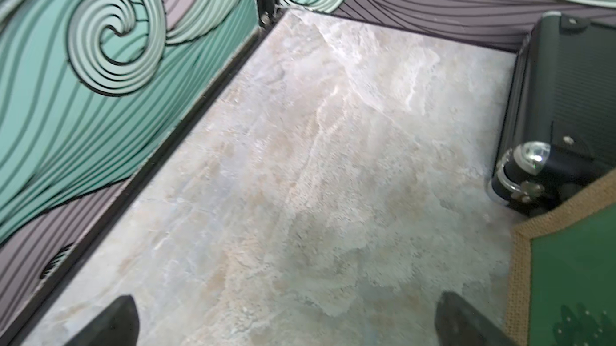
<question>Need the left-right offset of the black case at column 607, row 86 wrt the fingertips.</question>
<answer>right 26.0 centimeters</answer>
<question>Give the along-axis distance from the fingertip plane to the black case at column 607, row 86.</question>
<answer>16.9 centimeters</answer>
